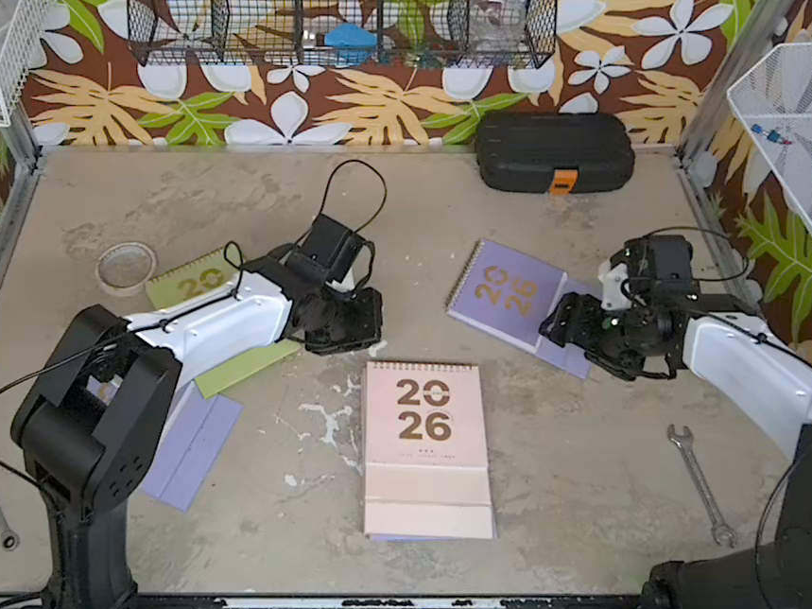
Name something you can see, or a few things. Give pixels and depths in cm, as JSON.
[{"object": "pink right 2026 calendar", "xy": [424, 454], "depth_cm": 85.8}, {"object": "silver wrench", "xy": [720, 530], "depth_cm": 83.7}, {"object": "blue object in basket", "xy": [352, 43], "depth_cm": 96.2}, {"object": "black hard case", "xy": [515, 152], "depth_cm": 115.2}, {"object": "clear round lid", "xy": [124, 266], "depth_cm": 108.4}]
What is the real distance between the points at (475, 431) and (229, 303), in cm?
42.5
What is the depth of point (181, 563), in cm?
81.3
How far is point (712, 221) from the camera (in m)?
1.194
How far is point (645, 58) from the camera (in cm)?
112.0
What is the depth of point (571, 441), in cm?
91.0
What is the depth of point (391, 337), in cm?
100.0
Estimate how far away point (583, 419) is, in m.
0.922
